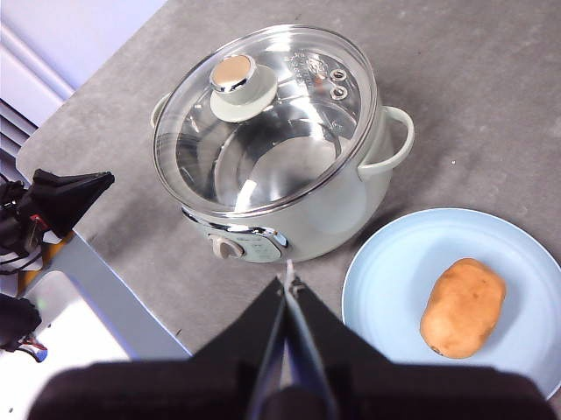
In standard pixel coordinates, does the lid have a smaller x-coordinate than the potato?
A. yes
B. no
A
To fill a windowsill from end to end, which would you need a greater number of, the potato or the lid?
A. the lid
B. the potato
B
Sorting the image centre and the potato by x ascending, which comes first, the centre or the object?
A. the object
B. the centre
B
Sorting by position in the frame with the highest in the image listed first, which of the potato or the lid comes first?
A. the potato
B. the lid
B
If you crop this photo from the top edge downward, is the lid the last of the two to be cut away, compared with the potato?
A. yes
B. no
B
If a label said the potato is shorter than the lid, would the label be inaccurate?
A. yes
B. no
B
